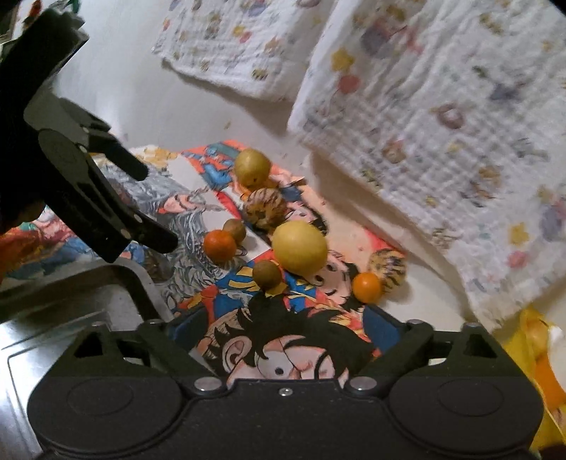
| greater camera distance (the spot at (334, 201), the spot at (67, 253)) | The spot at (334, 201) |
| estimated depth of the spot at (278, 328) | 0.233 m |
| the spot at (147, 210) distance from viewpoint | 0.268 m |
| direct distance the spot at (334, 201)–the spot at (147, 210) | 0.272 m |
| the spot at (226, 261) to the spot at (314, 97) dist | 0.220 m |
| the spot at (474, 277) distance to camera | 0.275 m |
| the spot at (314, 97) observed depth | 0.289 m |
